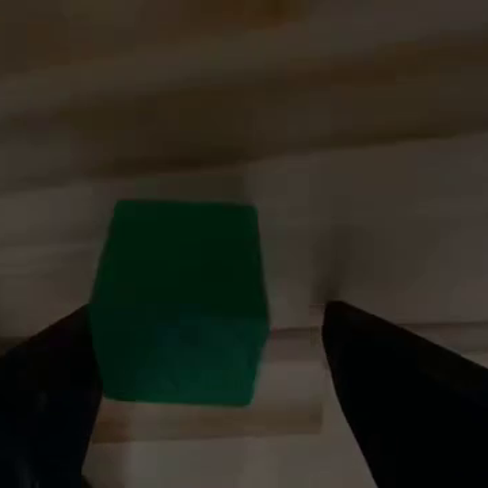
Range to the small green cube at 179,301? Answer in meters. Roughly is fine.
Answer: About 0.07 meters.
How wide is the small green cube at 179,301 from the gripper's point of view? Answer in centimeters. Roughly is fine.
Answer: Looks like 3 centimeters.
